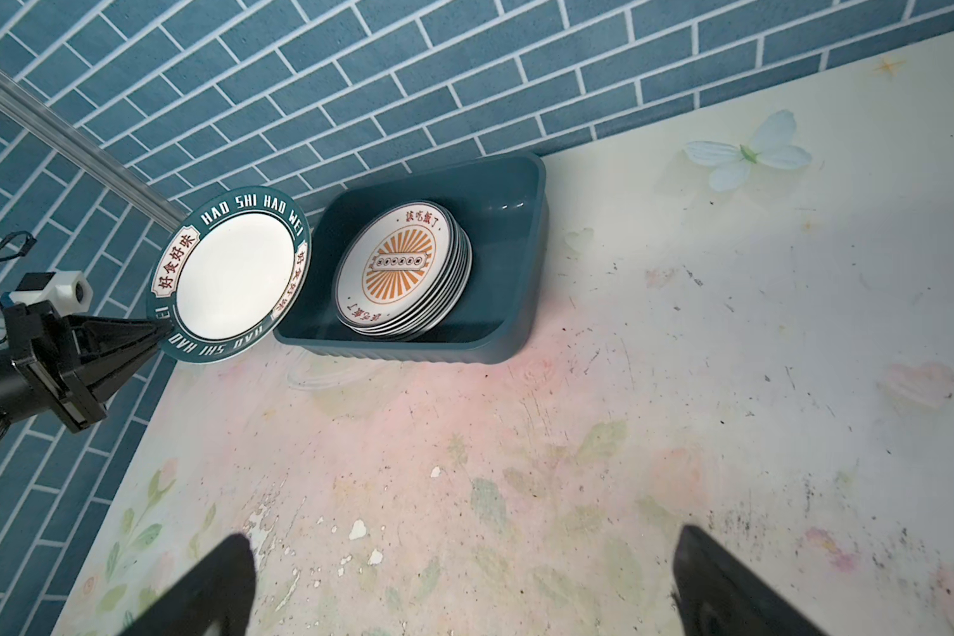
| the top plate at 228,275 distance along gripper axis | 34.2 cm |
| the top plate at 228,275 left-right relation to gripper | Left |
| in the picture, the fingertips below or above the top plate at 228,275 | Below |
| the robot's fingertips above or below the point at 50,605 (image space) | Above |
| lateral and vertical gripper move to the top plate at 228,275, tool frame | 22.6 cm left and 8.1 cm down |
